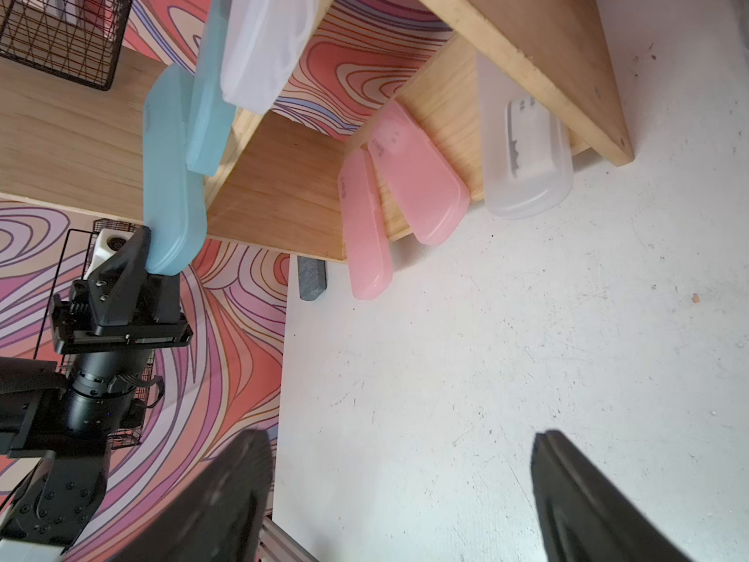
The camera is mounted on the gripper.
Sideways move to line up with the pink case @ column 431, row 195, please.
A) right: 2.4 centimeters B) left: 2.4 centimeters
A
